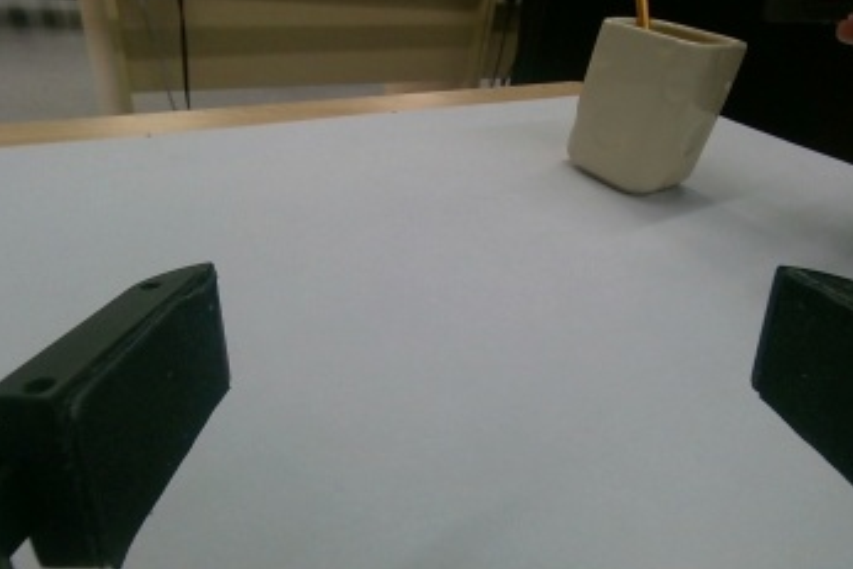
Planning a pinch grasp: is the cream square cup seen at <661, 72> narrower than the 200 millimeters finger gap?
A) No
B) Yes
B)
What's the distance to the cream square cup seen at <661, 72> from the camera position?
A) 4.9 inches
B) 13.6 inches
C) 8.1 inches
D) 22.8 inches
B)
